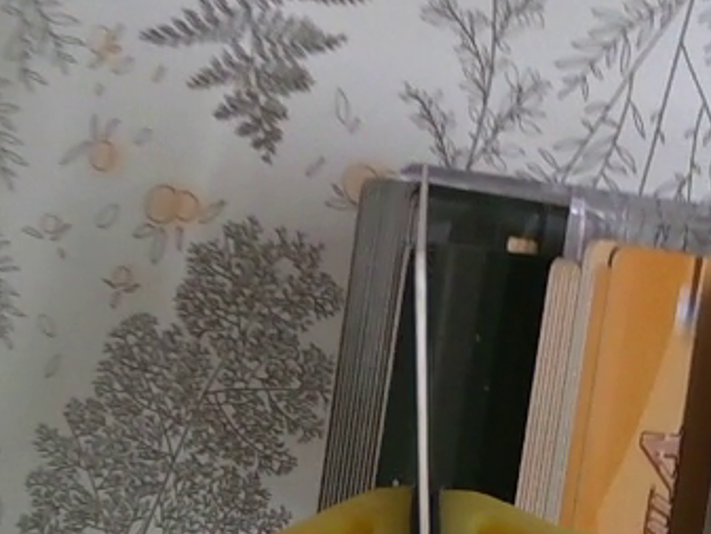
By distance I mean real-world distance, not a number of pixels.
The distance separating the spot at (150, 528) and the spot at (226, 53) is roughly 139 mm.
The distance between the lens and the spot at (682, 174) is 200 mm.
Measured point to point, the spot at (233, 330) and the spot at (87, 461) are 62 mm apart.
